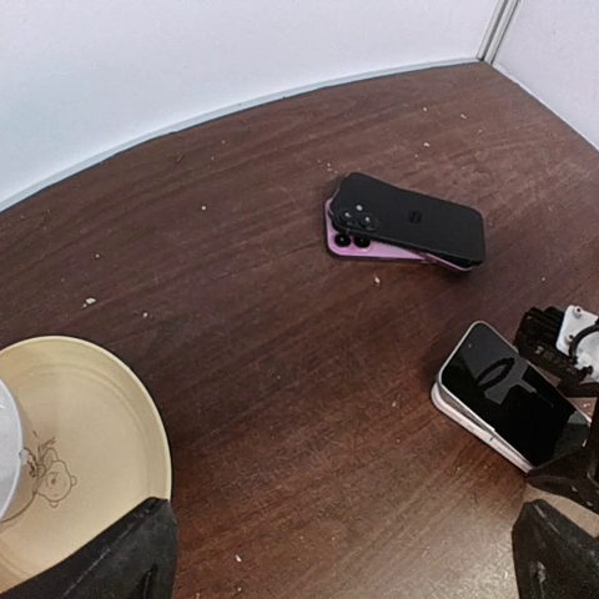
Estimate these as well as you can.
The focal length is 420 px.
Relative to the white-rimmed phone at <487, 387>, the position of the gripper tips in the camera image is lower.
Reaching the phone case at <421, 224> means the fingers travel 7.0 cm right, 0.5 cm up and 31.8 cm forward.
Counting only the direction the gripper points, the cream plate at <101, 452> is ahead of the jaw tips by 12.6 cm.
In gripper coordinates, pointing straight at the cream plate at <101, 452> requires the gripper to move down.
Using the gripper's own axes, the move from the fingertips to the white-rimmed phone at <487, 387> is 10.9 cm right, 9.3 cm down and 19.5 cm forward.
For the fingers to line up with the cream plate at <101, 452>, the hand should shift 17.2 cm left.
